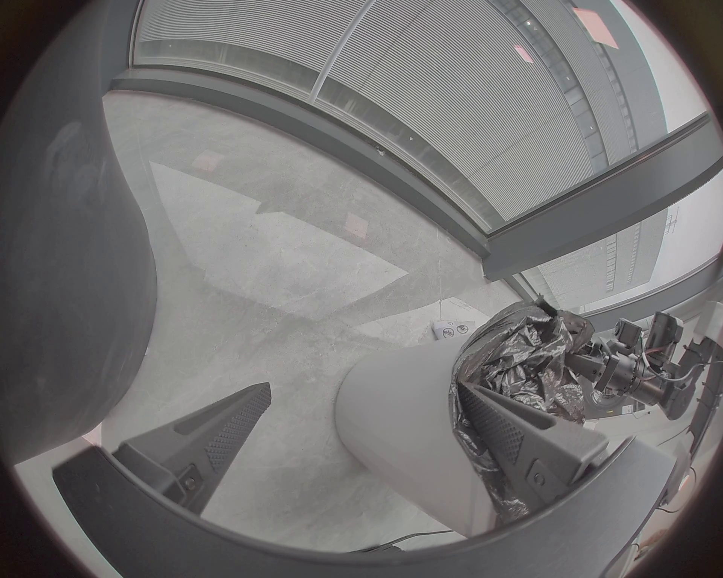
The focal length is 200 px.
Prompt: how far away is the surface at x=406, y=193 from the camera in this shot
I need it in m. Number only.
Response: 0.486

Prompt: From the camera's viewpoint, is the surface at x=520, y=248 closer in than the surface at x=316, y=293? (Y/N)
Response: N.

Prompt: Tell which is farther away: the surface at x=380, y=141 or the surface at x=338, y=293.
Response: surface at x=380, y=141

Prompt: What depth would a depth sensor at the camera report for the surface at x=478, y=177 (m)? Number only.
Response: 0.466

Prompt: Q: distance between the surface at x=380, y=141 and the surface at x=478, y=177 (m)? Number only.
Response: 0.298

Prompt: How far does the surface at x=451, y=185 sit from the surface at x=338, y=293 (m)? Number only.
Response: 0.486

